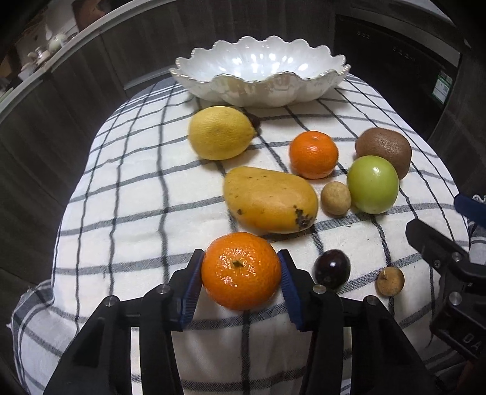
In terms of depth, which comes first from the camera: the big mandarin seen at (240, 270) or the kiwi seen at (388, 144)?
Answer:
the big mandarin
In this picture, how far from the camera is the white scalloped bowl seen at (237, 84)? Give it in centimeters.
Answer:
about 16.9 cm
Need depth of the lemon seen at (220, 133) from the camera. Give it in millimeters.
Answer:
about 152 mm
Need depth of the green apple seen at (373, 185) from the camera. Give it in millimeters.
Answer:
about 113 mm
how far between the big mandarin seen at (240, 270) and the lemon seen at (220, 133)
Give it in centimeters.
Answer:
about 11.5 cm
